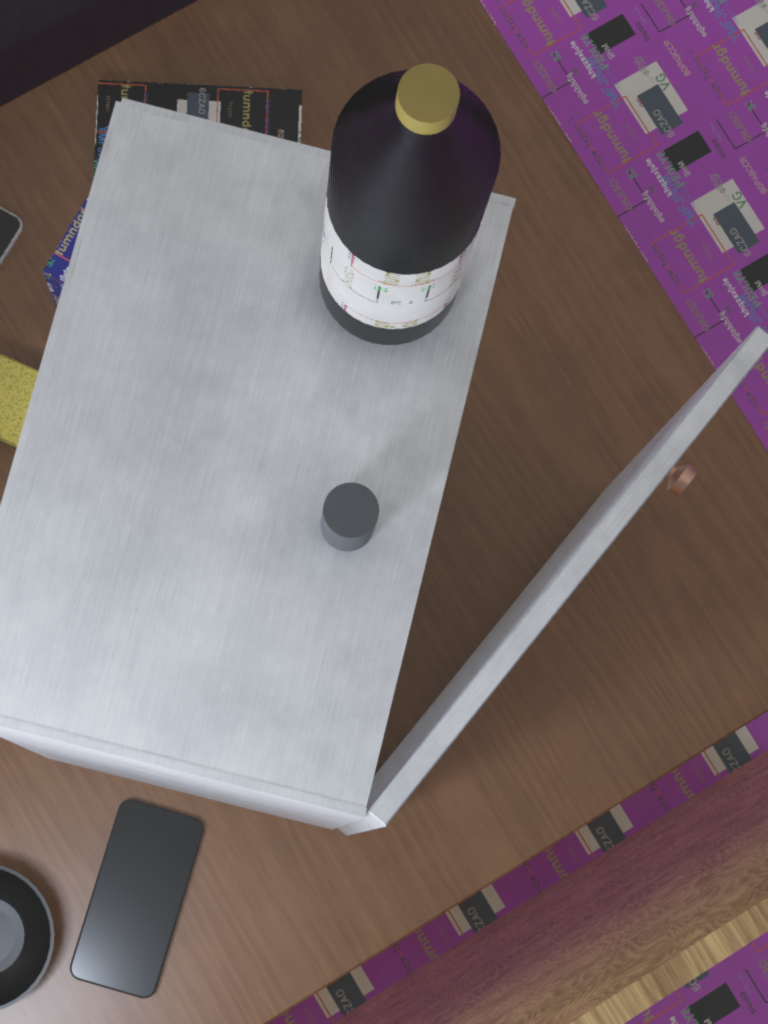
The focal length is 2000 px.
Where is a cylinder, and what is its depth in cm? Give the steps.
Pixel: (349, 516)
Edge pixels: (323, 508), (375, 525)
Apparent size = sqrt((375 - 323)^2 + (525 - 508)^2) = 55 px
Actual size: about 3.2 cm
Depth = focal length * actual size / apparent size = 2000 * 3.2 / 55 = 116.4 cm
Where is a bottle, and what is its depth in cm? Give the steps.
Pixel: (404, 202)
Edge pixels: (326, 196), (484, 212)
Apparent size = sqrt((484 - 326)^2 + (212 - 196)^2) = 159 px
Actual size: about 8.8 cm
Depth = focal length * actual size / apparent size = 2000 * 8.8 / 159 = 110.7 cm
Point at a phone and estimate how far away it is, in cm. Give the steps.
Pixel: (136, 899)
Edge pixels: (109, 988), (163, 808)
Apparent size = sqrt((163 - 109)^2 + (988 - 808)^2) = 188 px
Actual size: about 16.1 cm
Depth = focal length * actual size / apparent size = 2000 * 16.1 / 188 = 171.3 cm
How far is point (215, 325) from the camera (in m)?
1.25
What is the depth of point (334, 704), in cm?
121.7
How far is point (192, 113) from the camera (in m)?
1.87
